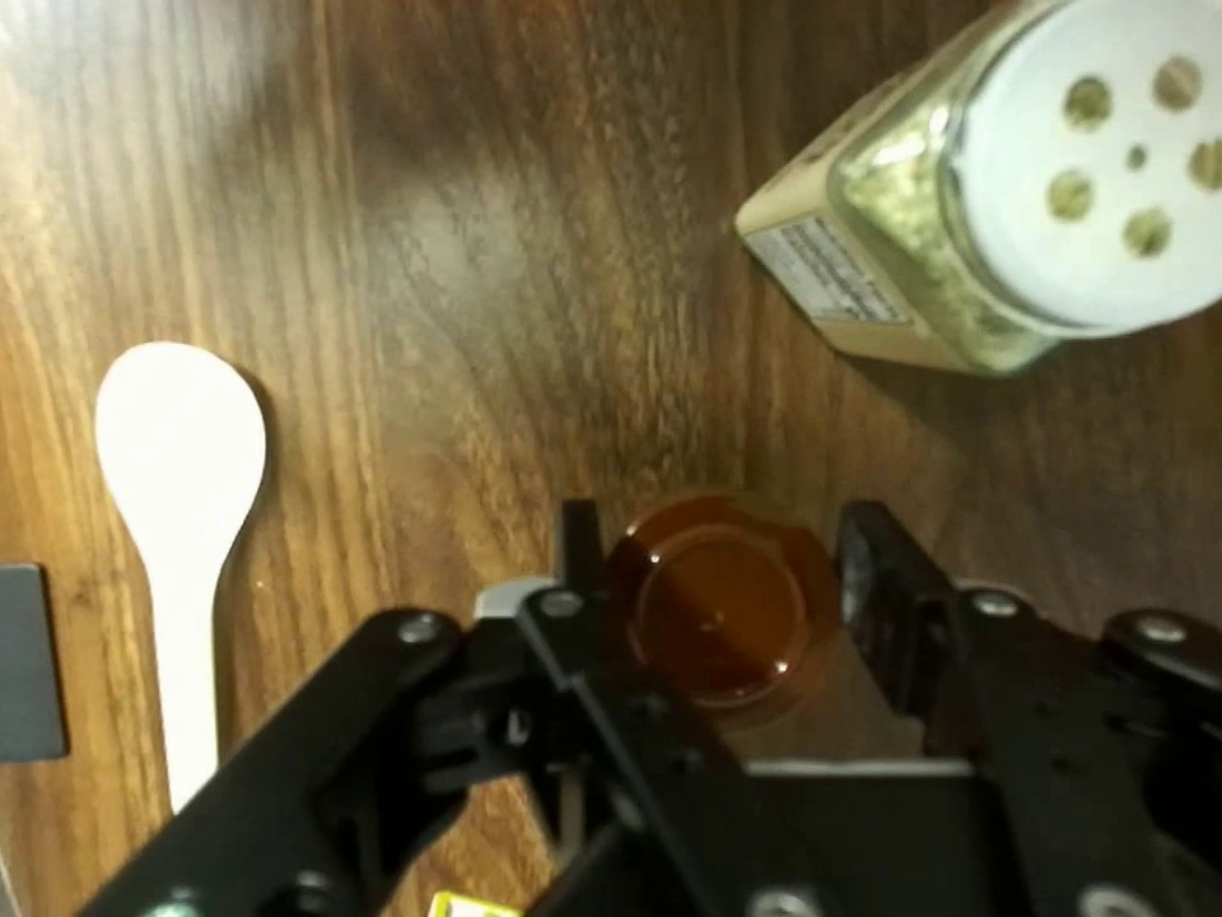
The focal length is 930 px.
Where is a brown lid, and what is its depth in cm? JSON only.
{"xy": [719, 571], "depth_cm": 16.2}
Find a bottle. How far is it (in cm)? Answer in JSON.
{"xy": [1046, 192], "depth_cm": 10.9}
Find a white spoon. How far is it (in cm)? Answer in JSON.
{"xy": [176, 412], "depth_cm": 20.9}
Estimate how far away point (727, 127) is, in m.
0.207
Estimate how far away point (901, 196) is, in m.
0.129
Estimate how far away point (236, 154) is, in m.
0.208
